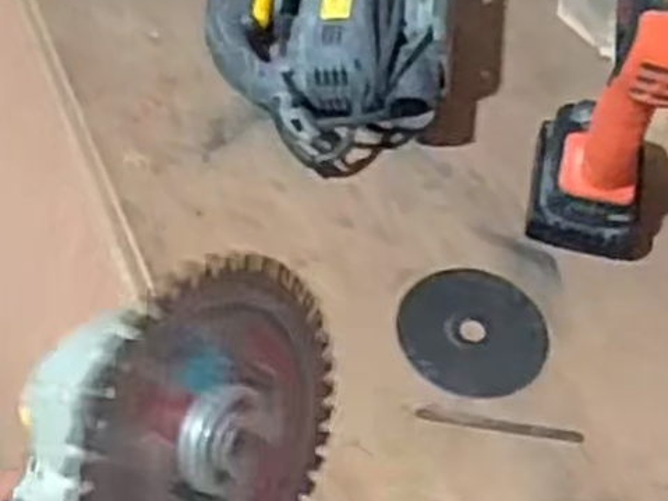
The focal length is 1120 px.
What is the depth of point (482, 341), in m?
0.74
